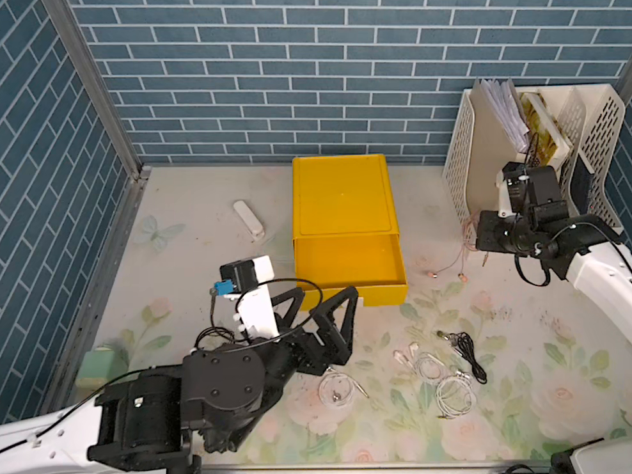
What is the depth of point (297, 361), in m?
0.510
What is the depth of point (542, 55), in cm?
103.0
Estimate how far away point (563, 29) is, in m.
0.984
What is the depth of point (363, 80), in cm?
107.0
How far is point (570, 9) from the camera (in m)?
0.954
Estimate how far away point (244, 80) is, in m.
1.077
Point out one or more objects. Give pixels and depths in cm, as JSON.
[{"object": "small black wired earphones", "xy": [462, 341], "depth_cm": 92.2}, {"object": "white earphones right coil", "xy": [455, 395], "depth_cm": 85.8}, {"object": "small white rectangular device", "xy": [252, 222], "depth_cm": 108.3}, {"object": "yellow covered book", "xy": [549, 144], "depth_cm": 91.2}]
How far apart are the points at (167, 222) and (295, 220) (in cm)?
42.7
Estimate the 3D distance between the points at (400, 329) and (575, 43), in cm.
70.8
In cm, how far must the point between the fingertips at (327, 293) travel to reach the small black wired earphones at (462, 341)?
44.7
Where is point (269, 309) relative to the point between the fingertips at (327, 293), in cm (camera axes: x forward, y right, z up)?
-9.4, -5.8, -0.1
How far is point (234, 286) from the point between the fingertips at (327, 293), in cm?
14.3
